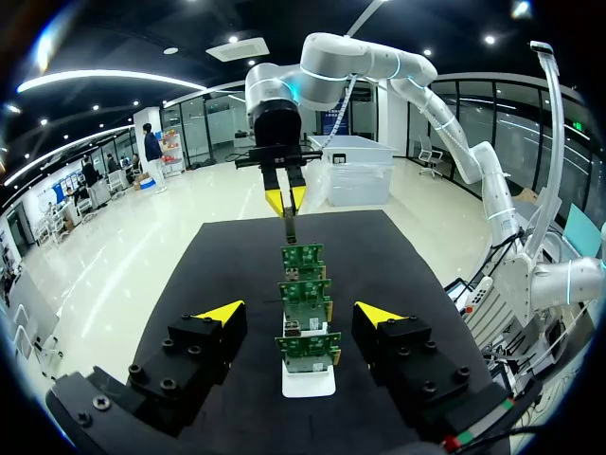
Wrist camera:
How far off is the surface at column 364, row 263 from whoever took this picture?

19 in, roughly.

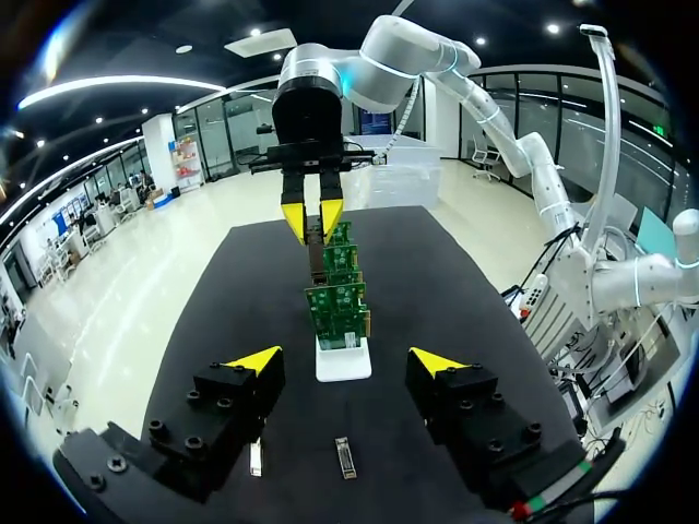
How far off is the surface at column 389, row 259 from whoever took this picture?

21 in, roughly.

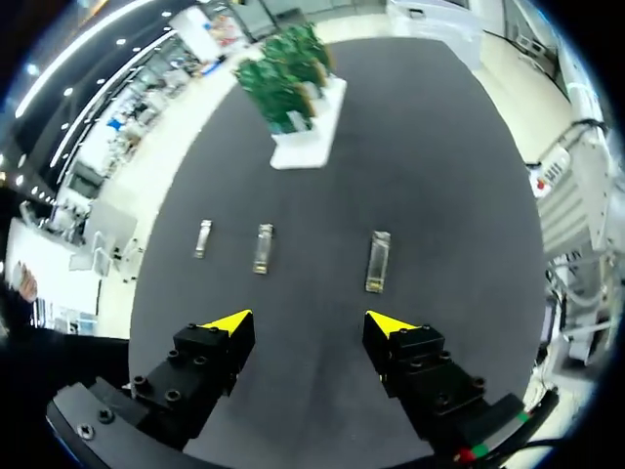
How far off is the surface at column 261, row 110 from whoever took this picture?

8 in, roughly.

